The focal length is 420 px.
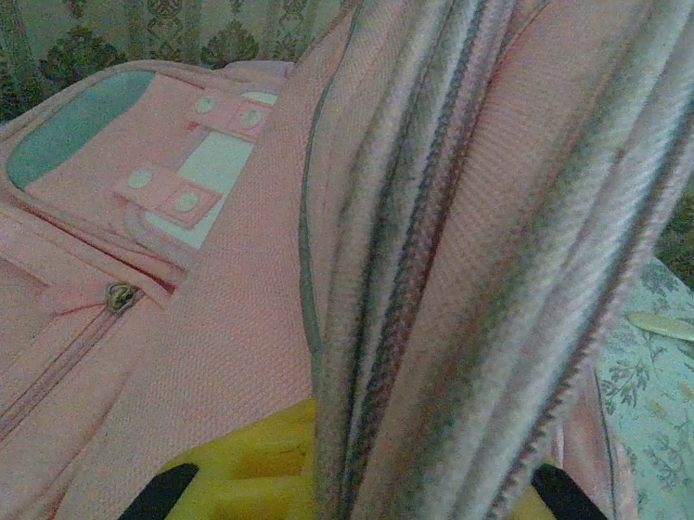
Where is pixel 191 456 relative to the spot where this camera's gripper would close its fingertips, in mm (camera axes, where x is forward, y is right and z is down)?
(-27, -27, -3)

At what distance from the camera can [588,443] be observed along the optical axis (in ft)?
0.877

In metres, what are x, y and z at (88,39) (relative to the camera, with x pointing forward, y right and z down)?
(0.350, -0.220, -0.185)

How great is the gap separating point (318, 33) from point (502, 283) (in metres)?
0.528

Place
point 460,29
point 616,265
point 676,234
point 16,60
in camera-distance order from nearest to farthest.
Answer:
point 616,265 → point 460,29 → point 16,60 → point 676,234

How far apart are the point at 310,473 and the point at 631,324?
1.661ft

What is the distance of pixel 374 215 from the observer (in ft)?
0.203

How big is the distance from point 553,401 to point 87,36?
43.5cm

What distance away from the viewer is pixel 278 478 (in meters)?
0.061

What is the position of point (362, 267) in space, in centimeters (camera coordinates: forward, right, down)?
(6.1, 0.2, 0.1)

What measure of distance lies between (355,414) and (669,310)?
57.9 cm

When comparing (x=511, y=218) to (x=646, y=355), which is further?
(x=646, y=355)

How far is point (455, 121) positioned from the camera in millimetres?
64

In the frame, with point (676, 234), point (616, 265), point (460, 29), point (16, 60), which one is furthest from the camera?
point (676, 234)

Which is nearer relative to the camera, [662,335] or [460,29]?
[460,29]

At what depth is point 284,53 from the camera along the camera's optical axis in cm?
49.1

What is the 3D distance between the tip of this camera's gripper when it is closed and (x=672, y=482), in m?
0.410

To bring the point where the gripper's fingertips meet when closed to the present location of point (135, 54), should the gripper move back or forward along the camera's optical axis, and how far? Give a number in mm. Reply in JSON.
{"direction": "forward", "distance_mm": 290}

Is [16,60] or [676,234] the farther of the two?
[676,234]

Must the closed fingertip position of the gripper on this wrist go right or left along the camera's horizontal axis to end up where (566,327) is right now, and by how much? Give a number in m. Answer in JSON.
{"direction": "right", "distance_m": 0.021}

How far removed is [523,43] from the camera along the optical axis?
0.065 m

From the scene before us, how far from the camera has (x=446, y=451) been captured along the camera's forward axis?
0.154 feet

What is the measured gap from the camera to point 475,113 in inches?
2.56

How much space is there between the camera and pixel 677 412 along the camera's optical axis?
0.406m

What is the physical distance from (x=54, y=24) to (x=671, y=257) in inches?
29.20

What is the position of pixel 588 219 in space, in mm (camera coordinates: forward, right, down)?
(46, 26, -5)
